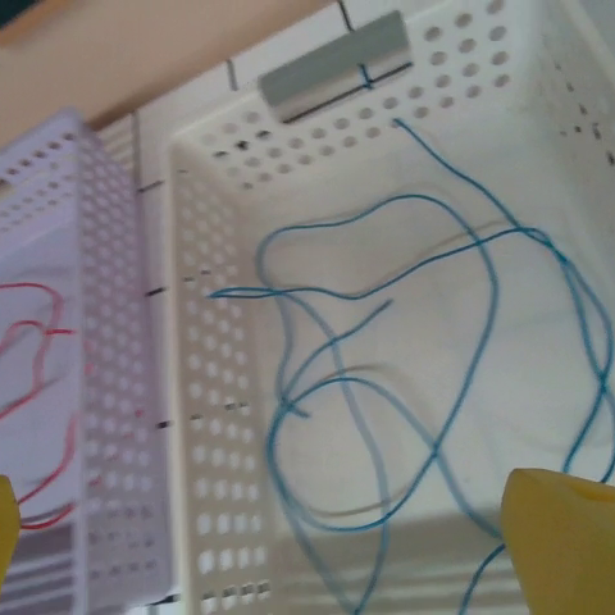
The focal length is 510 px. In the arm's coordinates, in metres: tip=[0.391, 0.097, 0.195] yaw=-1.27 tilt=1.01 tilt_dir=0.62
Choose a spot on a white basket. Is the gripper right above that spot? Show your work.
White basket: pixel (513, 89)
Going straight down, the gripper lands at: (429, 538)
Offset right in the picture ≈ 0.089 m
Offset up in the picture ≈ 0.227 m
Picture right, in the arm's axes = (cos(yaw), sin(yaw)) = (cos(-1.27), sin(-1.27)) = (0.296, -0.955)
Picture up, in the arm's axes = (-sin(yaw), cos(yaw)) = (0.955, 0.296)
Move = offset right × picture right + offset up × picture up = 0.089 × (0.296, -0.955) + 0.227 × (0.955, 0.296) = (0.243, -0.018) m
Goal = tip + move = (0.391, 0.097) + (0.243, -0.018) = (0.634, 0.079) m
Length of the move = √(0.243² + (-0.018)²) = 0.244 m
Lined up (within 0.02 m)? 0.244 ≥ 0.02, so no
